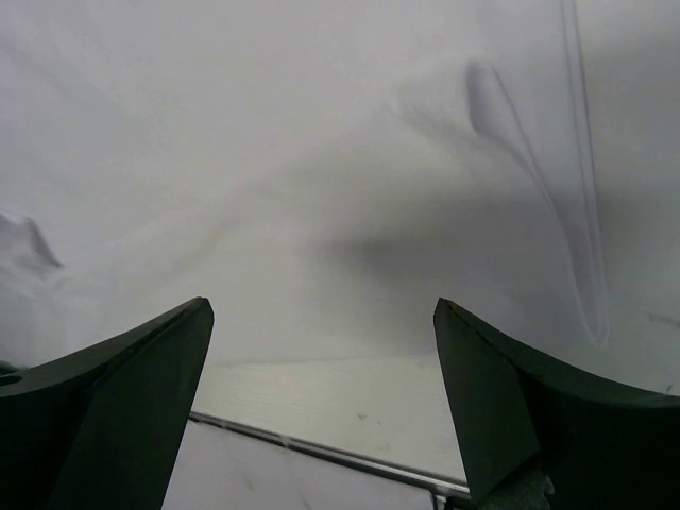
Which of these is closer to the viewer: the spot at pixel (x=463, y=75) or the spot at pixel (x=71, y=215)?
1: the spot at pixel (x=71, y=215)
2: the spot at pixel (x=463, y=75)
2: the spot at pixel (x=463, y=75)
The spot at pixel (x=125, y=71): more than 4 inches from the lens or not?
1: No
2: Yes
2: Yes
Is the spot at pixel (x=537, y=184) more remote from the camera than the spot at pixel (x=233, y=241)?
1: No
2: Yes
1: No
